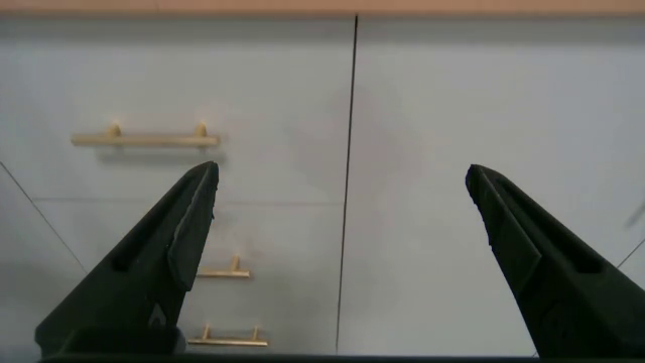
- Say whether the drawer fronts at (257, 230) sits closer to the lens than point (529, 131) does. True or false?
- False.
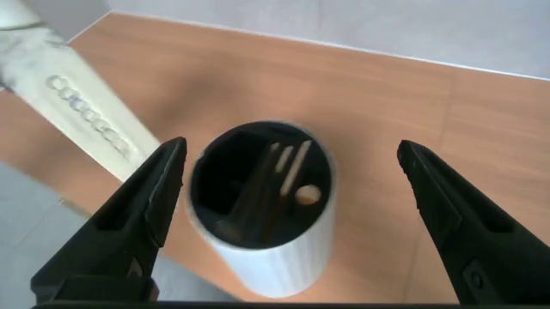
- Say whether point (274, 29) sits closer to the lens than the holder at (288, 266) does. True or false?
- False.
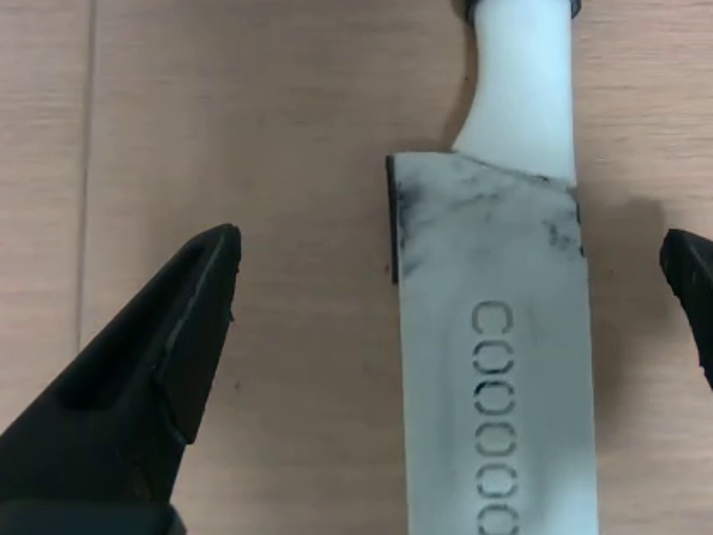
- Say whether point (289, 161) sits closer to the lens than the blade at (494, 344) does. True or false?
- False.
